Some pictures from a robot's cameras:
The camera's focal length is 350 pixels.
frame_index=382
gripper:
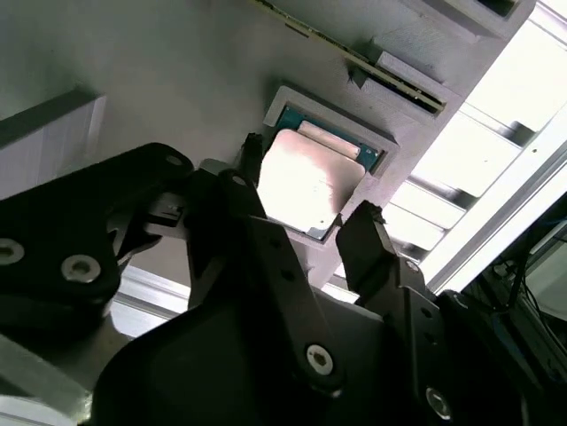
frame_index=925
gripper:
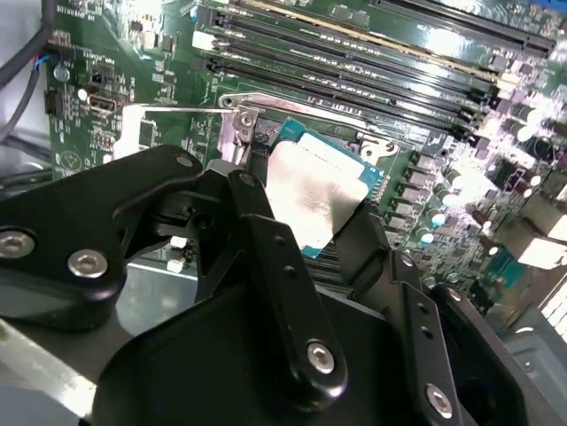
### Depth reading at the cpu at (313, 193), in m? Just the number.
0.145

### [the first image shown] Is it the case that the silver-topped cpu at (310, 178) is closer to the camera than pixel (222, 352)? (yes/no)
No

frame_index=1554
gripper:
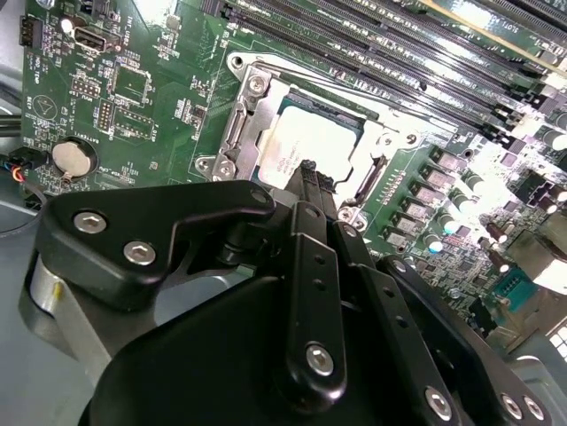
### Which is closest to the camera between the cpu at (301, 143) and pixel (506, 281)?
cpu at (301, 143)

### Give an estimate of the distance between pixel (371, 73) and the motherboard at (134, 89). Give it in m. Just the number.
0.114

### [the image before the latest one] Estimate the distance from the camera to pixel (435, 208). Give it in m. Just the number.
0.219

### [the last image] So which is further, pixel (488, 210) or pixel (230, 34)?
pixel (488, 210)

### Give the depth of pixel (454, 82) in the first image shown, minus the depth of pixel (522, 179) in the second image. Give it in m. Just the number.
-0.057

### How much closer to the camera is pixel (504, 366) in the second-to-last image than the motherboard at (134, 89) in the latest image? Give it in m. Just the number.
0.086

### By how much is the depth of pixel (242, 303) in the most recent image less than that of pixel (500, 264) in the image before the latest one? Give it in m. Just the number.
0.159

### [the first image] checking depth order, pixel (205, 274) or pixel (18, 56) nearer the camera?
pixel (205, 274)

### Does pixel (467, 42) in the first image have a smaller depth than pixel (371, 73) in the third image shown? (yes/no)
Yes

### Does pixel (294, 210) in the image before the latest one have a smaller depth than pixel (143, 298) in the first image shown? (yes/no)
Yes

